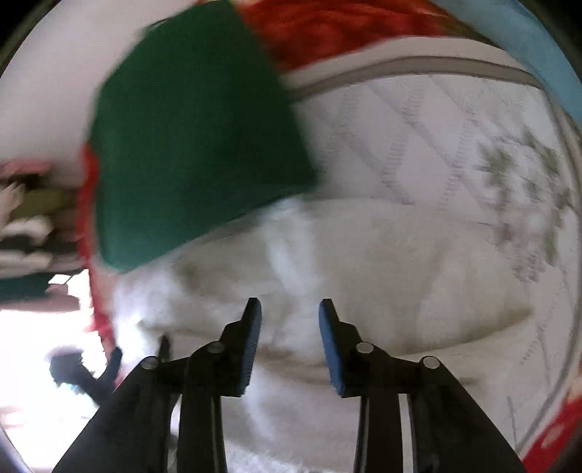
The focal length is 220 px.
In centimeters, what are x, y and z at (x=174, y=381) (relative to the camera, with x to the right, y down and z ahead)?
(-4.4, 5.2, 6.5)

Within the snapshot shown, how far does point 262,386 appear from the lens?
0.539ft

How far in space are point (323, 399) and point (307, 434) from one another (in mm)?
49

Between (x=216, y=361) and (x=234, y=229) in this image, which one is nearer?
(x=216, y=361)

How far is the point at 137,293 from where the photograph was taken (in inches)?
10.47

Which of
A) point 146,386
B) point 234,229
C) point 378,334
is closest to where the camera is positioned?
point 146,386

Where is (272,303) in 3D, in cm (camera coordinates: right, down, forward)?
(-1.2, 4.2, 15.9)

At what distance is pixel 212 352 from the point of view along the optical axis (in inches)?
2.93

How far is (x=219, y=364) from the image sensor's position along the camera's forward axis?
0.233 feet

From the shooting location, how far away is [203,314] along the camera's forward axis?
20.0 cm

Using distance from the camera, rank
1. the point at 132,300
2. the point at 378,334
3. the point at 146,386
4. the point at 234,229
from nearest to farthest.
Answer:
the point at 146,386 → the point at 378,334 → the point at 234,229 → the point at 132,300

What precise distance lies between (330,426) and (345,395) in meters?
0.114

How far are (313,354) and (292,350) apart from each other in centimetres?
1.6

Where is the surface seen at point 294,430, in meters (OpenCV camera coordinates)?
(0.005, 0.164, 0.147)

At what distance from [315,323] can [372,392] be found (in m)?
0.088

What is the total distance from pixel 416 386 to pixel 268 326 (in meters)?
0.118

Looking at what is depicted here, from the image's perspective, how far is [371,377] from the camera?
0.201 ft

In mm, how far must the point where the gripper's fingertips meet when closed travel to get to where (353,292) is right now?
39

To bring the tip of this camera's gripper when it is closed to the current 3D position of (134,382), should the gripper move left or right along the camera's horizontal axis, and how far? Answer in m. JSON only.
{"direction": "left", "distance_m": 0.057}

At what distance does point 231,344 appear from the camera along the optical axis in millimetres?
82

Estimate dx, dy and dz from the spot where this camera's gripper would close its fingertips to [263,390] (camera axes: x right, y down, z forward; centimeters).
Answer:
(-2.3, 9.0, 3.5)

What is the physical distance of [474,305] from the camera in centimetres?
9.3

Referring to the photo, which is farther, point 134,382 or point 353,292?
point 353,292

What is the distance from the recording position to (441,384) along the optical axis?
0.052m

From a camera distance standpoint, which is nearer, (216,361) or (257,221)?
(216,361)

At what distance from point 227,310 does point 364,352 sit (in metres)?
0.139

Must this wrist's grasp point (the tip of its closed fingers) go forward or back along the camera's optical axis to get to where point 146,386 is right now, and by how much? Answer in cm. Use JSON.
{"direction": "back", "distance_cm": 7.5}
